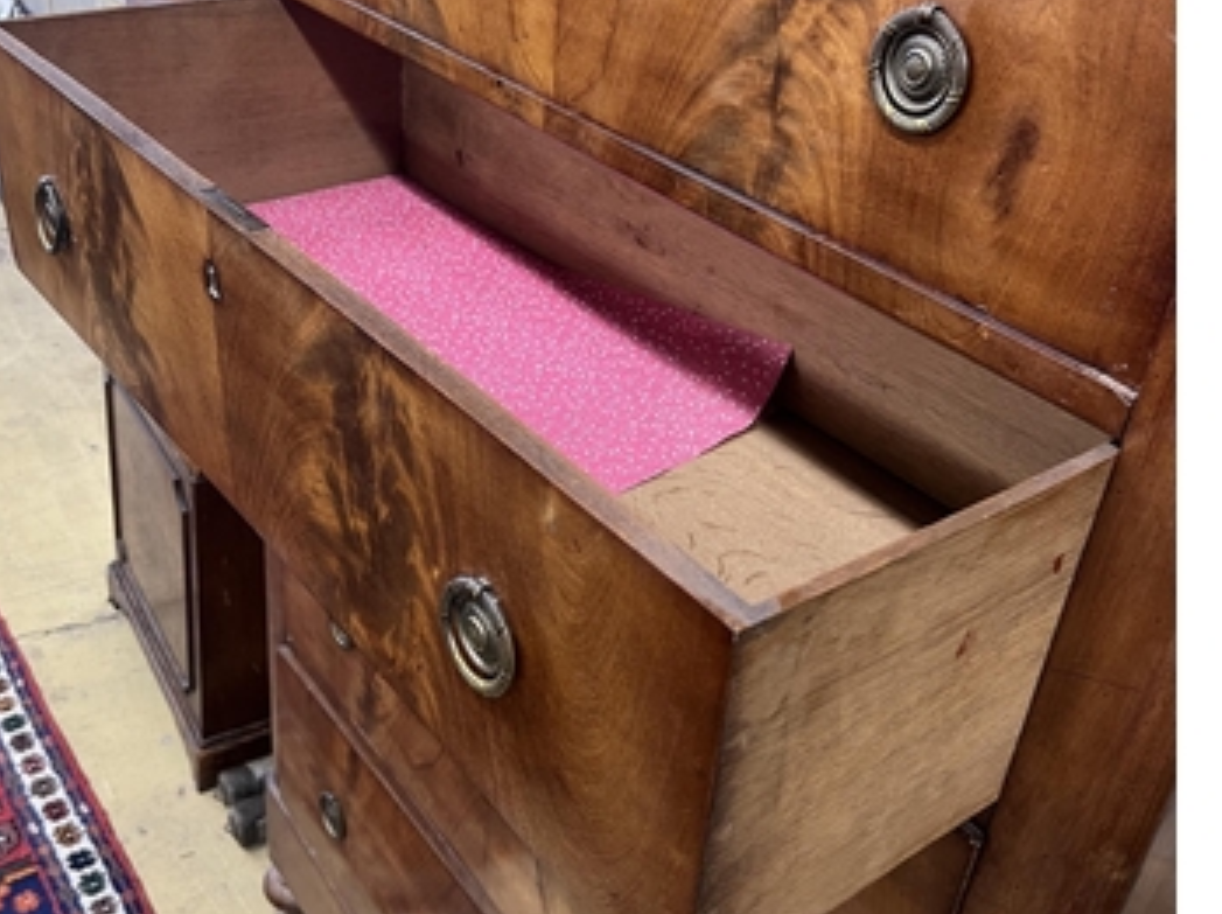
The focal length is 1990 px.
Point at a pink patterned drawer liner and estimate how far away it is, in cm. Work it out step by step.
Location: (537, 334)
Endpoints: (257, 208), (740, 432)
Size in the image = √((740 − 257)² + (432 − 208)²) = 532 px
Actual size ≈ 46.6 cm
Distance = focal length × actual size ÷ size in the image = 1990 × 46.6 ÷ 532 = 174.3 cm
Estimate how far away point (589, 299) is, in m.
1.824
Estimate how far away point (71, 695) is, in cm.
289.0
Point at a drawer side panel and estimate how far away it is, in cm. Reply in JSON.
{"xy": [887, 716], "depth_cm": 119.3}
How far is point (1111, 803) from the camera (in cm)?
128.9
